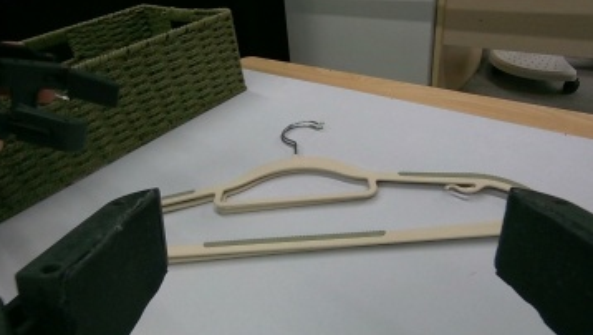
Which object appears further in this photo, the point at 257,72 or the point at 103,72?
the point at 257,72

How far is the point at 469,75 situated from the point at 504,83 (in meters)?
0.166

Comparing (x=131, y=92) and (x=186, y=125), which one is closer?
(x=131, y=92)

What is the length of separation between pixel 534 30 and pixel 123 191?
1397mm

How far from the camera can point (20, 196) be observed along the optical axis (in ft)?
1.267

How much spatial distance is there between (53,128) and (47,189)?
21.2cm

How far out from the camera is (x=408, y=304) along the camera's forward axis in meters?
0.237

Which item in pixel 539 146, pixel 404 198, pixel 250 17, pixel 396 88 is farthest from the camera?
pixel 250 17

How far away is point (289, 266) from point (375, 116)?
24.4cm

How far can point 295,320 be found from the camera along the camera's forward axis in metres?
0.239

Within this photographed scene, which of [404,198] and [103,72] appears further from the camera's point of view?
[103,72]

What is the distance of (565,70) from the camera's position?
157.1cm

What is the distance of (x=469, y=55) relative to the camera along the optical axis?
5.722ft

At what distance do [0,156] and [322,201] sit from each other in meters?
0.329

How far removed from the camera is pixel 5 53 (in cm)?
28.9

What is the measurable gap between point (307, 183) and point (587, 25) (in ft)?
4.188

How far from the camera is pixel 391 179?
13.39 inches

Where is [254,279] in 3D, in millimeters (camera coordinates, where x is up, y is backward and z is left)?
(-86, -272, 32)

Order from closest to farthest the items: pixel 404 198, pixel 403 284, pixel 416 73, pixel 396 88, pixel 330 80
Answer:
pixel 403 284 < pixel 404 198 < pixel 396 88 < pixel 330 80 < pixel 416 73

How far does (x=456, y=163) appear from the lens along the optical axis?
35.3cm

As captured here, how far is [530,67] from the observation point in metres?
1.633

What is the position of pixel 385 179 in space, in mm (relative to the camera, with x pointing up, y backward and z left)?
(-12, -342, -84)

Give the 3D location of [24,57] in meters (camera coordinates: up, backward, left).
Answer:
(0.091, -0.300, 0.226)
